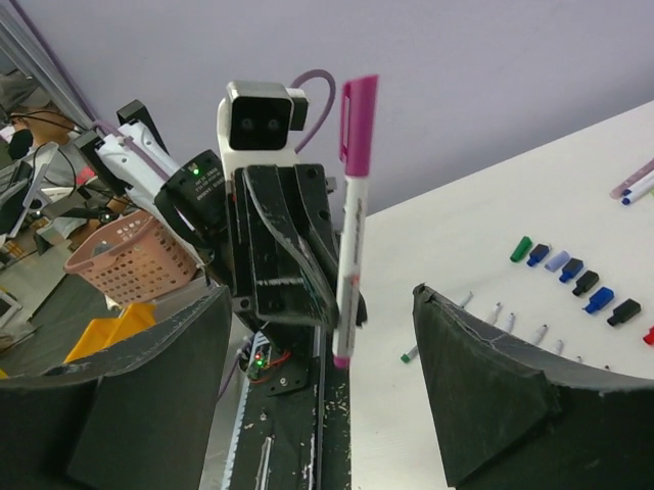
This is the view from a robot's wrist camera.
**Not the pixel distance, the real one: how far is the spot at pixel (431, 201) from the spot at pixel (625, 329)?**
385 mm

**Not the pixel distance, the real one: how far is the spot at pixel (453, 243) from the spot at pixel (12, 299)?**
4920 mm

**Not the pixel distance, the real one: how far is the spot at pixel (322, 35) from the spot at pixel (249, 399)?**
582 mm

